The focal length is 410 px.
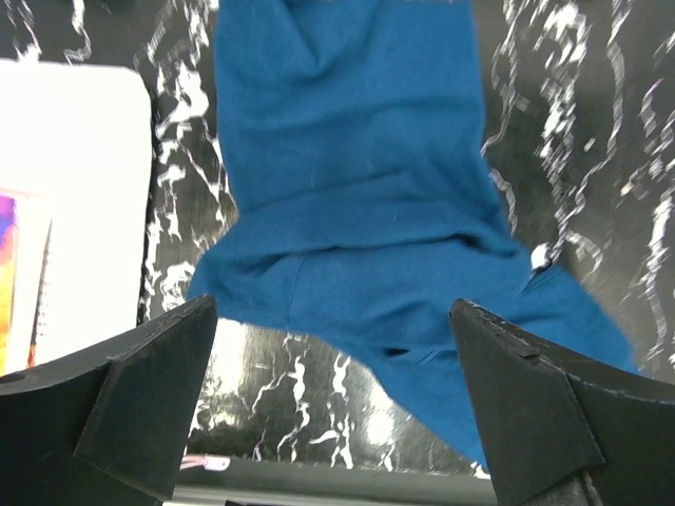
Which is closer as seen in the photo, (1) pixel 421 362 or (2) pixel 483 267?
(2) pixel 483 267

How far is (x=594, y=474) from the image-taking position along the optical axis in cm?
6.9

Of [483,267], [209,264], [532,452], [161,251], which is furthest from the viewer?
[161,251]

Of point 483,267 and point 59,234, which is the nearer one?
point 483,267

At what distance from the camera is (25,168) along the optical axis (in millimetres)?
310

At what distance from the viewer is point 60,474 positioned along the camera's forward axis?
70 mm

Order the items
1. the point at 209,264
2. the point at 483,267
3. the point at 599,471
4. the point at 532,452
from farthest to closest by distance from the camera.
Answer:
the point at 209,264 → the point at 483,267 → the point at 532,452 → the point at 599,471

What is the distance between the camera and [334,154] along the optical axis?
0.311 meters

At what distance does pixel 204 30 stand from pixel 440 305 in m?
0.274

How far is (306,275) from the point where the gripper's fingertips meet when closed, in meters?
0.144

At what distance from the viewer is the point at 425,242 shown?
0.269 metres

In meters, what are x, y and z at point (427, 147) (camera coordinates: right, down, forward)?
(0.067, -0.083, 0.308)

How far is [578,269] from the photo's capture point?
34.1 cm

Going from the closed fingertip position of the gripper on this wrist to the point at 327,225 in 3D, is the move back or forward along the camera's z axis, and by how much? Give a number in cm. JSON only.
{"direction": "forward", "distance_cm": 13.1}

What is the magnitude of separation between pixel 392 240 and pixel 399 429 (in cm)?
17.2

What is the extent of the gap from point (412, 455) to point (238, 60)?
340 millimetres

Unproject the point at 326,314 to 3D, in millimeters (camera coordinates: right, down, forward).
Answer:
(-9, 43, 306)

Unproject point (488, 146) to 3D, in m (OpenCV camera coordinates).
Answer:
(0.121, -0.090, 0.331)

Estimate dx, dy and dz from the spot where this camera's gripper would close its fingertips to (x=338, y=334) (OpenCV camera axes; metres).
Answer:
(0.001, 0.039, 0.158)

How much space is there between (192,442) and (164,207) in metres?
0.193

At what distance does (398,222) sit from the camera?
272 millimetres

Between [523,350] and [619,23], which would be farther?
[619,23]

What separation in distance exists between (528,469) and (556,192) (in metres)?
0.297

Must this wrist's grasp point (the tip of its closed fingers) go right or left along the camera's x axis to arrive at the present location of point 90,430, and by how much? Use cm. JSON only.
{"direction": "left", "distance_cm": 4.4}

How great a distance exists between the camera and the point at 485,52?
326mm

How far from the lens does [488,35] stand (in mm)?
325

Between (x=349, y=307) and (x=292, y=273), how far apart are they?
0.157 feet
